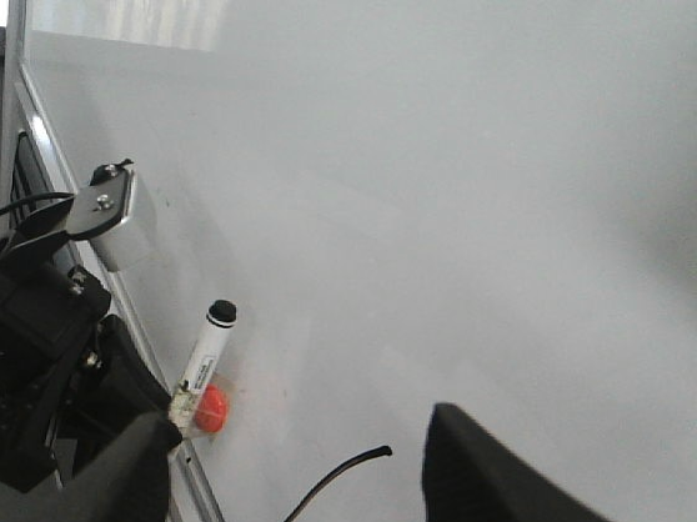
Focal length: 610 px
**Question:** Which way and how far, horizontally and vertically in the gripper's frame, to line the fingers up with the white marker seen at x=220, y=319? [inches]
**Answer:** 1.6 in to the left, 2.3 in down

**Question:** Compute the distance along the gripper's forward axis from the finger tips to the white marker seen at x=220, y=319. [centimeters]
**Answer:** 19.9 cm

